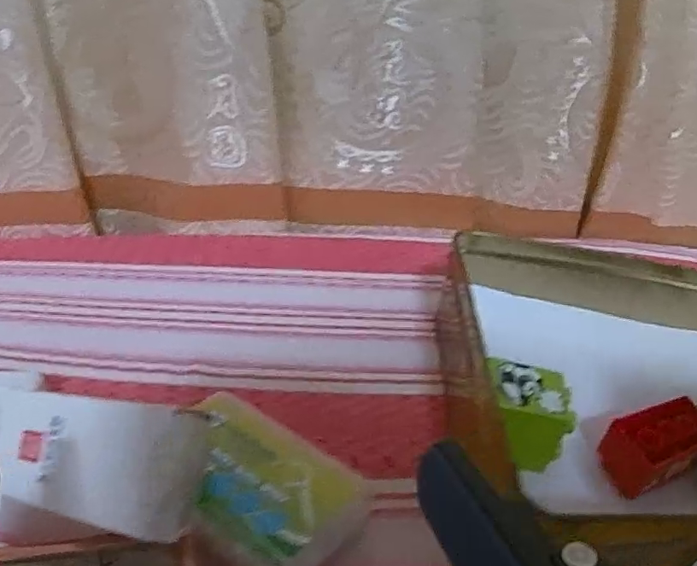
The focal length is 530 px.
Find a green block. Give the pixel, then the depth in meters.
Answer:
(533,412), 0.193 meters

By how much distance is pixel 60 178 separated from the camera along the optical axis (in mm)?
335

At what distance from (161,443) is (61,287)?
0.211 m

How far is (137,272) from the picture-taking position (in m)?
0.325

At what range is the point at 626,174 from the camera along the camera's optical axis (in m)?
0.423

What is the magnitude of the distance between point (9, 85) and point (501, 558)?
376mm

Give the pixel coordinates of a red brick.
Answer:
[657,455]

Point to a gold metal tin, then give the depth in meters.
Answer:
[620,265], 0.310 meters

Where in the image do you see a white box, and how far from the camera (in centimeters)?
[84,455], 13.9 centimeters

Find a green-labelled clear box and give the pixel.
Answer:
[272, 493]

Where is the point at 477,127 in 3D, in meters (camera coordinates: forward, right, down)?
(0.391, 0.106, -0.119)

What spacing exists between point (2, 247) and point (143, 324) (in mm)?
167

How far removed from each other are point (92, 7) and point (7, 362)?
0.835 feet

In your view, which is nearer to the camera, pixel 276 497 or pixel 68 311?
pixel 276 497

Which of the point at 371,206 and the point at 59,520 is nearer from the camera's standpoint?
the point at 59,520

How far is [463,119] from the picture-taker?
38.1 centimetres

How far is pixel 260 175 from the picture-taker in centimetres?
37.4

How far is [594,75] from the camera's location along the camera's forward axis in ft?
1.218

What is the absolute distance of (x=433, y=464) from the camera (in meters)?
0.105

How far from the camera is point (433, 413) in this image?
0.798 ft

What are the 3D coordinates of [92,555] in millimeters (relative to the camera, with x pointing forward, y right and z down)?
(133, -76, 87)
